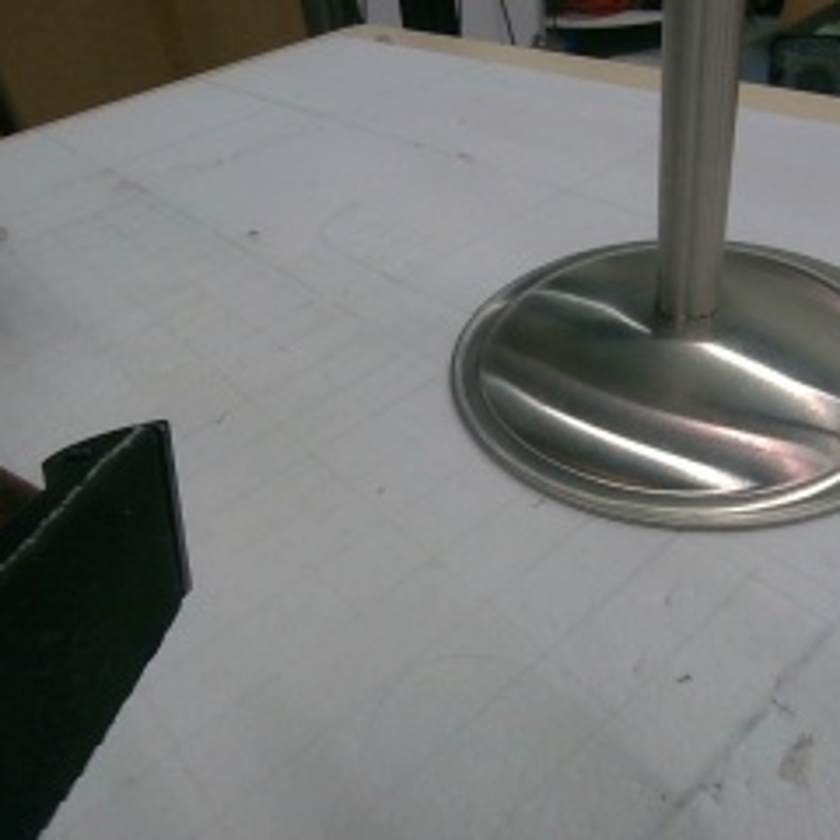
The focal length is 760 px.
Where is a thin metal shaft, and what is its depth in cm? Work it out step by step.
Pixel: (708, 131)
Endpoints: (663, 161), (730, 163)
Apparent size = sqrt((730 - 663)^2 + (163 - 161)^2) = 67 px
True size ≈ 1.8 cm
Depth = focal length * true size / apparent size = 760 * 1.8 / 67 = 20.4 cm
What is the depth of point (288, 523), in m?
0.207
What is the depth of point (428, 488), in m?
0.212
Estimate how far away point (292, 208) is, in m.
0.378
